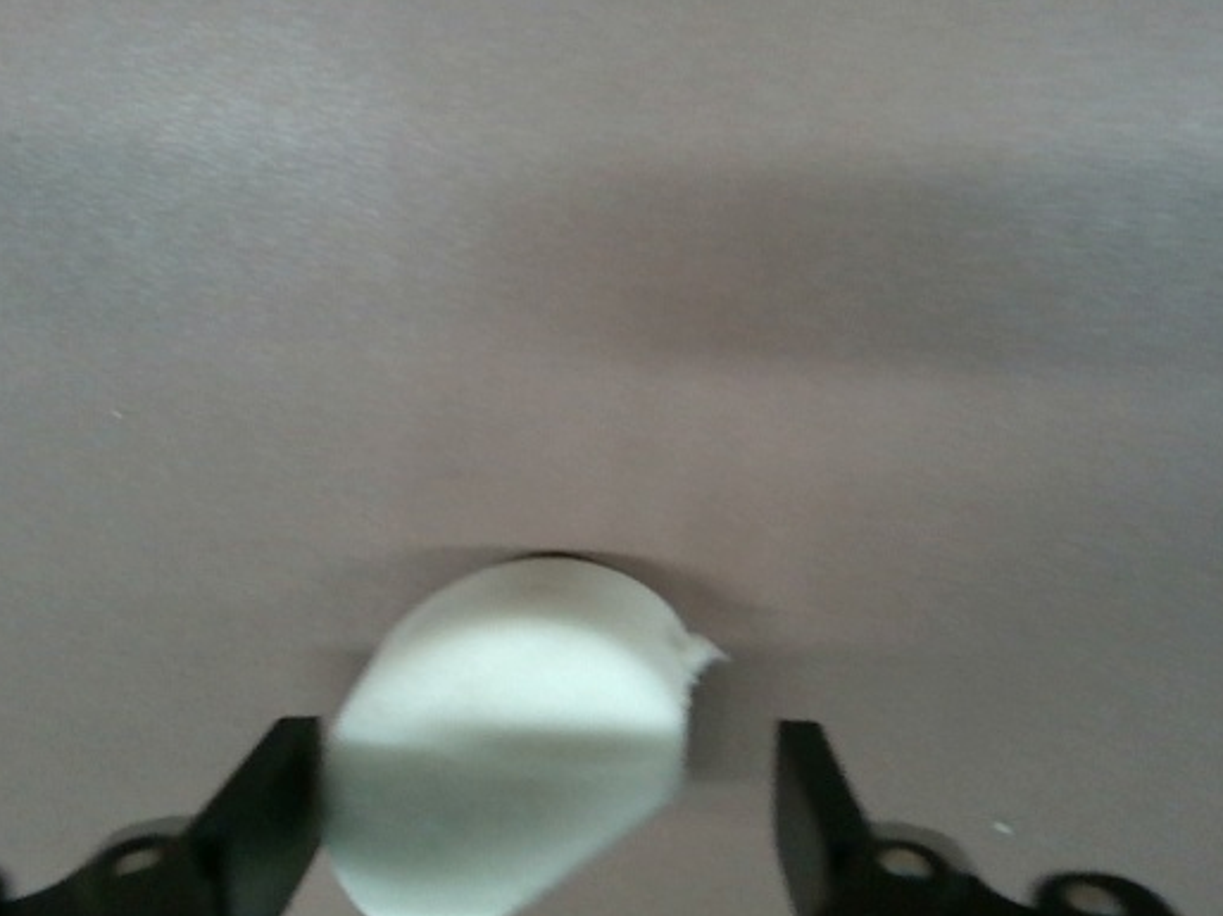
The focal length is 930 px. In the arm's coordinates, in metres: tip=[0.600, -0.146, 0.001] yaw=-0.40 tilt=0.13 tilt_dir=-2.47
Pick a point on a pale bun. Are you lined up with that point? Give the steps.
Pale bun: at (515, 750)
Where the gripper would land: (546, 787)
Error right in the image ≈ 0.001 m
Error up in the image ≈ 0.026 m
Image right, in the arm's axes = (cos(yaw), sin(yaw)) = (cos(-0.40), sin(-0.40)) = (0.921, -0.389)
Image up, in the arm's axes = (-sin(yaw), cos(yaw)) = (0.389, 0.921)
Move = error right × image right + error up × image up = 0.001 × (0.921, -0.389) + 0.026 × (0.389, 0.921) = (0.011, 0.024) m
Goal = tip + move = (0.600, -0.146) + (0.011, 0.024) = (0.611, -0.122) m
Length of the move = √(0.011² + 0.024²) = 0.026 m
Lined up (within 0.02 m)? 0.026 ≥ 0.02, so no
